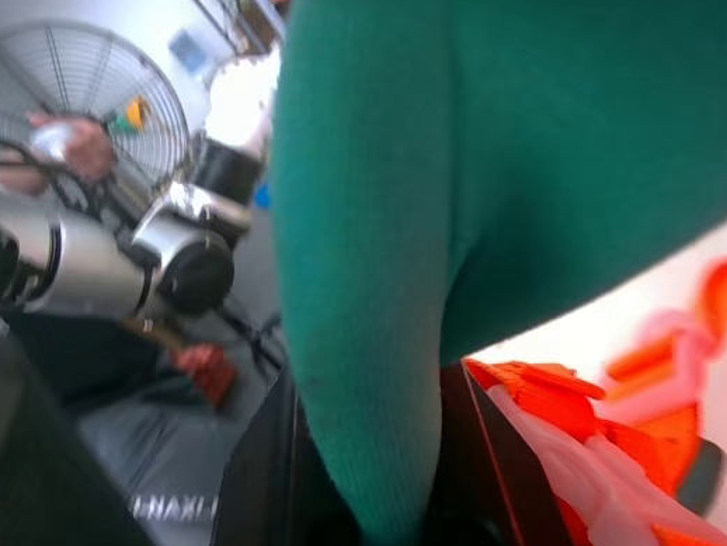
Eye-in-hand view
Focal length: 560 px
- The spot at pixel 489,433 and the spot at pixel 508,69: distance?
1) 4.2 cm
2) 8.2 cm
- 1
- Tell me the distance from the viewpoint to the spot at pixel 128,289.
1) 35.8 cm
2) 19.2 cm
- 1
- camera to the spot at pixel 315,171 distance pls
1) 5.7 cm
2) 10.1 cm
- 1
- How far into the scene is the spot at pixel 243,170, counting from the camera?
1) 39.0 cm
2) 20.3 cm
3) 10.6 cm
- 1
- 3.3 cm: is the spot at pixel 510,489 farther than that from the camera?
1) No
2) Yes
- 2
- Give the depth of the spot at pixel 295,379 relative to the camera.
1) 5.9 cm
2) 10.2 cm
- 1
